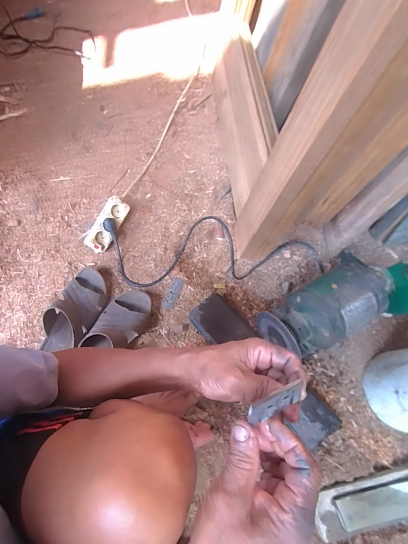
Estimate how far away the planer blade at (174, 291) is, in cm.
76.4
